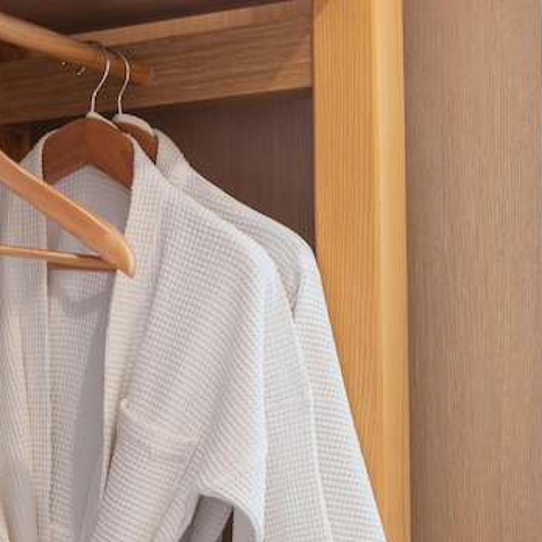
Operator: How long is the hanger hook at pixel (x=105, y=72) please? A rough figure will do. Say it as you would aloud.
Robot: eight centimetres
